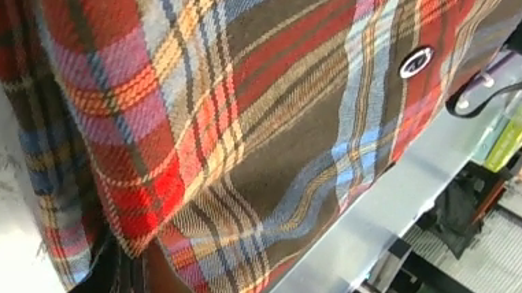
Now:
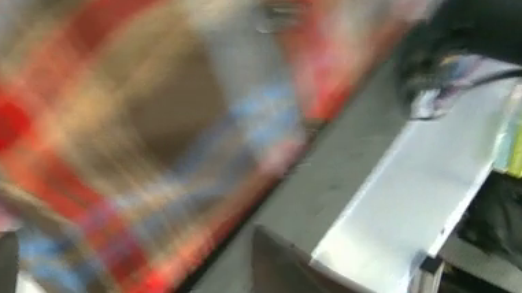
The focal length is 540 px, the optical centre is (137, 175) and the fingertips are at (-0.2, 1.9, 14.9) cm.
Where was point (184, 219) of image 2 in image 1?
[252, 260]
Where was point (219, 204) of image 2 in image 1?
[286, 246]
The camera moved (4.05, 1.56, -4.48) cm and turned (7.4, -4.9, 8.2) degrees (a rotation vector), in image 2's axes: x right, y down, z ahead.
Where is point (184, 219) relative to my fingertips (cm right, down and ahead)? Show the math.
Same point in image 1: (252, 260)
Lens distortion: small
With the camera's turn undone = (252, 260) rotated by (-7.4, 4.9, -8.2) degrees = (322, 314)
Parallax in x = 322 - 184 = 138 px
Pixels from centre = 322 - 137 = 185 px
Depth = (focal length × move right - pixels from centre × move ahead) / parallax = (540 × 4.05 - 185 × (-4.48)) / 138 = (2187 - (-828.8)) / 138 = 3015.8 / 138 = 21.9 cm
Right of the camera = (x - centre x) × depth / focal length = (184 - 137) × 21.9 / 540 = 1.9 cm
Down from the camera = (y - centre y) × depth / focal length = (219 - 175) × 21.9 / 540 = 1.8 cm
From the fingertips = (right, down, depth) - fingertips = (1.9, 1.8, 21.9) - (-0.2, 1.9, 14.9) = (2.1, -0.1, 7.0) cm
Is that point where the fingertips would close? no
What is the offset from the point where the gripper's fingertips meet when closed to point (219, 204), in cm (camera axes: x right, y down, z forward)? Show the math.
Same point in image 1: (286, 246)
Lens distortion: small
With the camera's turn undone = (286, 246) rotated by (-7.4, 4.9, -8.2) degrees = (355, 295)
Parallax in x = 355 - 219 = 136 px
Pixels from centre = 355 - 137 = 218 px
Depth = (focal length × move right - pixels from centre × move ahead) / parallax = (540 × 4.05 - 218 × (-4.48)) / 136 = (2187 - (-976.64)) / 136 = 3163.64 / 136 = 23.3 cm
Right of the camera = (x - centre x) × depth / focal length = (219 - 137) × 23.3 / 540 = 3.5 cm
Down from the camera = (y - centre y) × depth / focal length = (204 - 175) × 23.3 / 540 = 1.3 cm
From the fingertips = (right, down, depth) - fingertips = (3.5, 1.3, 23.3) - (-0.2, 1.9, 14.9) = (3.7, -0.6, 8.4) cm
Is that point where the fingertips would close? no
